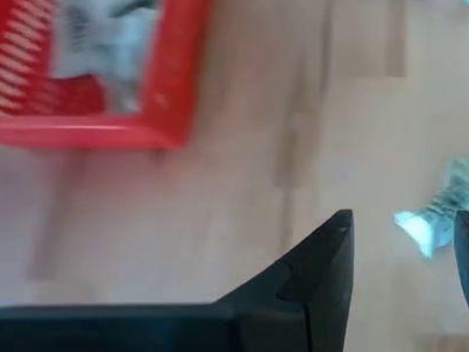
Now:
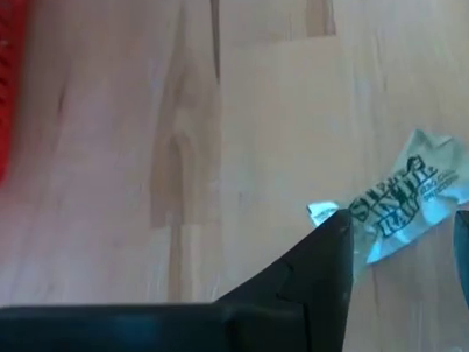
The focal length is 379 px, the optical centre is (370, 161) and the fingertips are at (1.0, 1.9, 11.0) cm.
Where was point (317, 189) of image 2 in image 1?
[389, 189]
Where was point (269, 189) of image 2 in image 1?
[353, 180]
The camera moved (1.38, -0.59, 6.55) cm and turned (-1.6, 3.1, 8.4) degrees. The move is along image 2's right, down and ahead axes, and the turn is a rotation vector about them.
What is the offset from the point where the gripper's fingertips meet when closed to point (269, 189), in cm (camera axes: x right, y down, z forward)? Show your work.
Match in image 1: (353, 180)
Lens distortion: small
With the camera's turn undone = (353, 180) rotated by (1.6, -3.1, -8.4) degrees = (335, 173)
Shift in x = 335 - 269 = 66 px
Pixels from centre = 335 - 370 = -35 px
Depth = (focal length * move right - pixels from centre * move ahead) / shift = (379 * 1.38 - (-35) * 6.55) / 66 = (523.02 - (-229.25)) / 66 = 752.27 / 66 = 11.4 cm
Right of the camera = (x - centre x) * depth / focal length = (269 - 370) * 11.4 / 379 = -3.0 cm
Down from the camera = (y - centre y) * depth / focal length = (189 - 161) * 11.4 / 379 = 0.8 cm
From the fingertips = (right, down, depth) - fingertips = (-3.0, 0.8, 11.4) - (1.0, 1.9, 11.0) = (-4.0, -1.1, 0.4) cm
Would closing now pinch that exact spot? maybe
